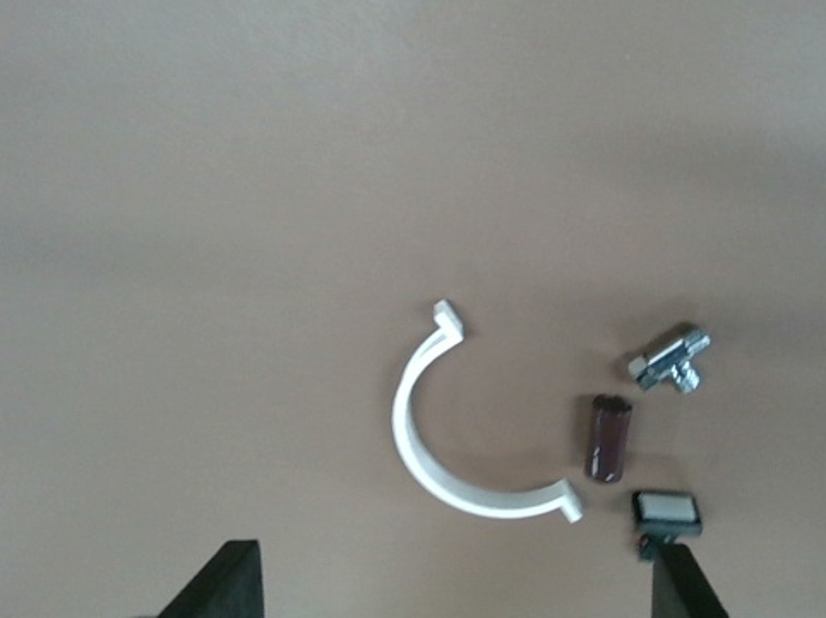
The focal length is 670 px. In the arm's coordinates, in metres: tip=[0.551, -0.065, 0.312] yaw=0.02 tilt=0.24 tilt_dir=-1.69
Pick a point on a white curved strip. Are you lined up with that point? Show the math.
White curved strip: at (453, 492)
Spot straight below the gripper: (499, 270)
Offset right in the picture: about -0.037 m
Offset up in the picture: about -0.173 m
Picture right, in the arm's axes = (cos(yaw), sin(yaw)) = (cos(0.02), sin(0.02)) = (1.000, 0.020)
Picture up, in the arm's axes = (-sin(yaw), cos(yaw)) = (-0.020, 1.000)
Move = offset right * picture right + offset up * picture up = -0.037 * (1.000, 0.020) + (-0.173) * (-0.020, 1.000) = (-0.034, -0.174) m
New position = tip + move = (0.551, -0.065) + (-0.034, -0.174) = (0.517, -0.239) m
Length of the move = sqrt((-0.034)^2 + (-0.174)^2) = 0.177 m
Lined up (within 0.02 m)? 0.177 >= 0.02, so no
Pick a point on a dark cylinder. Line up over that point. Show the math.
Dark cylinder: at (609, 423)
Spot straight below the gripper: (499, 270)
Offset right in the picture: about 0.079 m
Offset up in the picture: about -0.109 m
Picture right, in the arm's axes = (cos(yaw), sin(yaw)) = (cos(0.02), sin(0.02)) = (1.000, 0.020)
Picture up, in the arm's axes = (-sin(yaw), cos(yaw)) = (-0.020, 1.000)
Move = offset right * picture right + offset up * picture up = 0.079 * (1.000, 0.020) + (-0.109) * (-0.020, 1.000) = (0.081, -0.107) m
New position = tip + move = (0.551, -0.065) + (0.081, -0.107) = (0.632, -0.172) m
Length of the move = sqrt(0.081^2 + (-0.107)^2) = 0.134 m
Lined up before the move (within 0.02 m)? 0.134 >= 0.02, so no
